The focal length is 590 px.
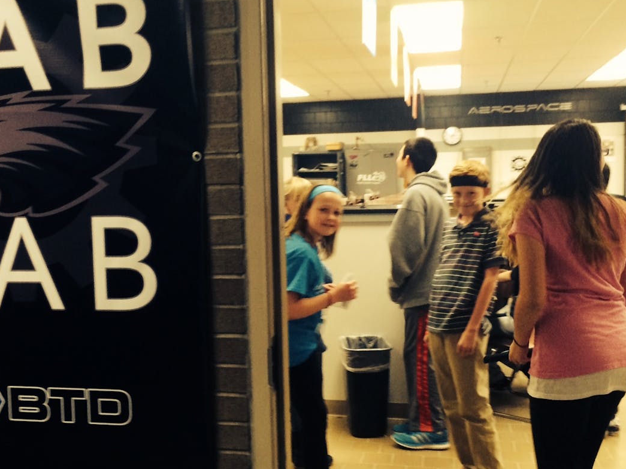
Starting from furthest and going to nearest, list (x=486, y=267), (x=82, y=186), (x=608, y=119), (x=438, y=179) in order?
(x=608, y=119)
(x=438, y=179)
(x=486, y=267)
(x=82, y=186)

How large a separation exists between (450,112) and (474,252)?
31.6 ft

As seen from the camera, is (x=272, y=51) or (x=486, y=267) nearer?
(x=272, y=51)

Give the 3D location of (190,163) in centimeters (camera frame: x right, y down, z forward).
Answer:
(-28, -16, 133)

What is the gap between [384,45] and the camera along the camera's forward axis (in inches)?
287

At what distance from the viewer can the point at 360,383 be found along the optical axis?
11.8 feet

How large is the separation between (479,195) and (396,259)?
67 cm

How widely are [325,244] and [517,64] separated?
7463 mm

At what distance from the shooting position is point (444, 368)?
9.54ft

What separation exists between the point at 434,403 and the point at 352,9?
152 inches

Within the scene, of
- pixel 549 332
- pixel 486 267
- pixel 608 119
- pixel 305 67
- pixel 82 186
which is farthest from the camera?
pixel 608 119

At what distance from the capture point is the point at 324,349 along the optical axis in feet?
8.13

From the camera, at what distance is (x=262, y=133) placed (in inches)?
52.6

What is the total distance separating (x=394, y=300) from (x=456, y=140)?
9.01 metres

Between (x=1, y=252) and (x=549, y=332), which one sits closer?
(x=1, y=252)

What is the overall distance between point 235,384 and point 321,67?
780 centimetres

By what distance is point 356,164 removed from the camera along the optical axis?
1179 cm

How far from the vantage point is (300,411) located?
94.4 inches

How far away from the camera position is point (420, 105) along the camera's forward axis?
11178 millimetres

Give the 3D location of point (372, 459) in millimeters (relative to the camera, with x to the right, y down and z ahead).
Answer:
(330, 1251, 3361)

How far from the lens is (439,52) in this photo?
25.5 feet

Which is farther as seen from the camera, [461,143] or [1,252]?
[461,143]

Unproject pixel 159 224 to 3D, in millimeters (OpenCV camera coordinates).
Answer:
(-349, -24, 1336)
